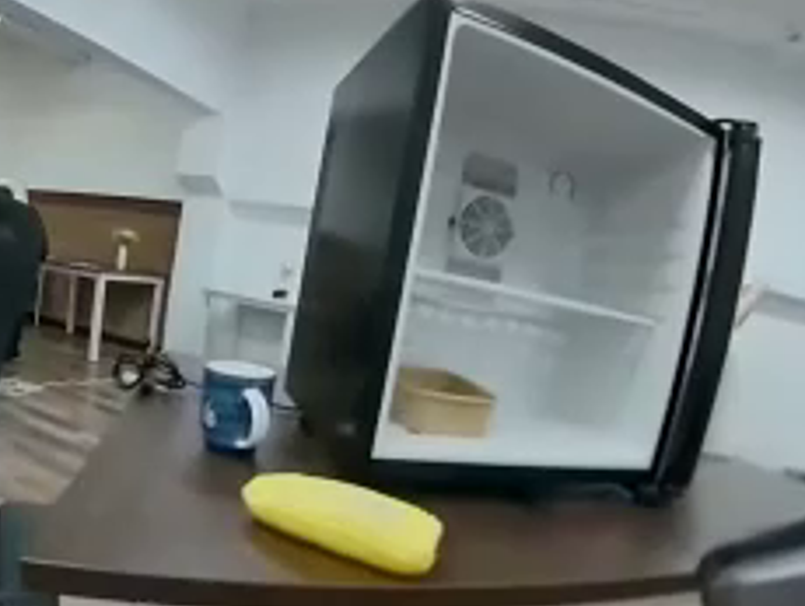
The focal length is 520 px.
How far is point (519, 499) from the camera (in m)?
0.572
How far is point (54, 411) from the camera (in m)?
2.861
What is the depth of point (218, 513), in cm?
42.5
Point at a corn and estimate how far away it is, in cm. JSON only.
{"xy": [341, 516], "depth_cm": 38.5}
